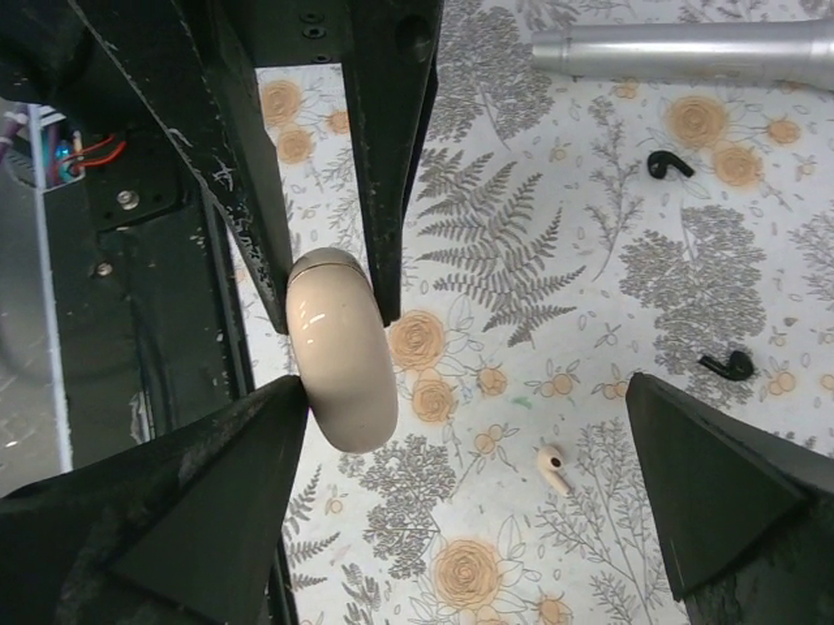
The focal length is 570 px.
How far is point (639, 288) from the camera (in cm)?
35.9
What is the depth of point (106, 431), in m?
0.38
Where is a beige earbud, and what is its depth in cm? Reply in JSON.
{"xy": [551, 470], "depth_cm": 33.5}
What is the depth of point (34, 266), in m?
0.42
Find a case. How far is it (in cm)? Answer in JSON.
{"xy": [342, 358], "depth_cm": 13.3}
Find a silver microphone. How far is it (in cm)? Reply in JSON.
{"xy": [721, 44], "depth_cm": 35.3}
